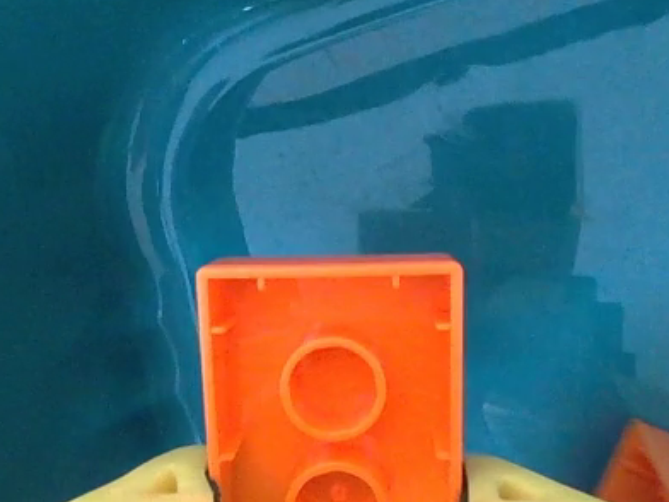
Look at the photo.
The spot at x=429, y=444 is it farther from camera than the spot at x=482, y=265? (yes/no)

no

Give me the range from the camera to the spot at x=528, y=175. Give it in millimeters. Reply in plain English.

Measured from the camera, the spot at x=528, y=175 is 120 mm away.

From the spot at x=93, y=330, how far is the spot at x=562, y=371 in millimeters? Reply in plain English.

distance from the spot at x=93, y=330 to the spot at x=562, y=371 is roughly 86 mm

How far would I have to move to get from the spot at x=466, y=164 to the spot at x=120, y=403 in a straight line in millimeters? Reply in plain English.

The direct distance between the spot at x=466, y=164 and the spot at x=120, y=403 works out to 77 mm.

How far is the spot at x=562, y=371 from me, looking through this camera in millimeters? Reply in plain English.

The spot at x=562, y=371 appears at a camera distance of 123 mm.

